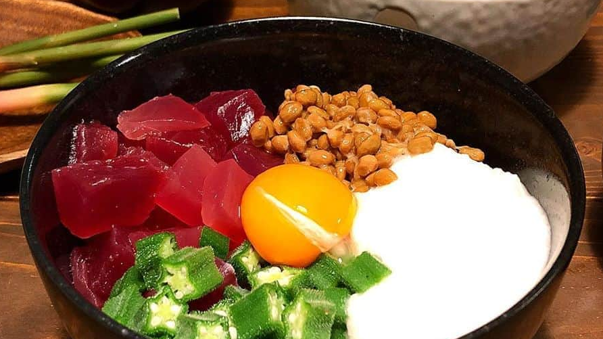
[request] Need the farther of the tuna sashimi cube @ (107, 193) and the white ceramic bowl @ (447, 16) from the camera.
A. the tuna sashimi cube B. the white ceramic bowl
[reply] B
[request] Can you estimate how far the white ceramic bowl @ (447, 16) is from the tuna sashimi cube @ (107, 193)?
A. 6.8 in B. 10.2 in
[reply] A
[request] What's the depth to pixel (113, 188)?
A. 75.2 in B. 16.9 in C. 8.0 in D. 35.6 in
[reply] B
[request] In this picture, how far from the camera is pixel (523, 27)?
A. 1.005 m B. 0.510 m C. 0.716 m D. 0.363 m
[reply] B
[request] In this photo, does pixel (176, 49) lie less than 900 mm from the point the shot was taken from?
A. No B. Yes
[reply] B
